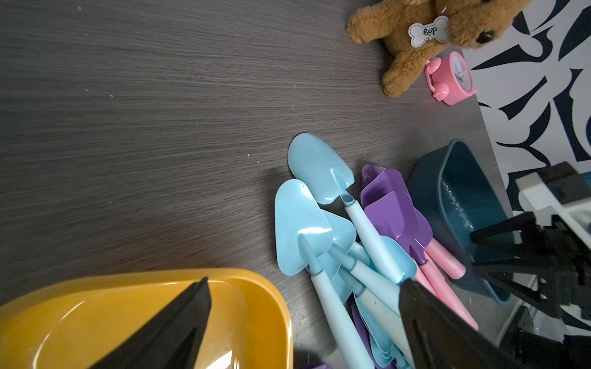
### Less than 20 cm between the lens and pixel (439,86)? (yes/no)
No

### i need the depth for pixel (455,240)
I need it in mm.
294 mm or so.

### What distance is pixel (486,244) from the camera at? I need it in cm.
Its depth is about 31.1 cm.

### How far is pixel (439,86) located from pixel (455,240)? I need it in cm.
I get 33.9 cm.

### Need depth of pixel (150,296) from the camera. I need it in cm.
Roughly 15.7 cm from the viewpoint.

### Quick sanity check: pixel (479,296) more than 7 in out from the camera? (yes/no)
Yes

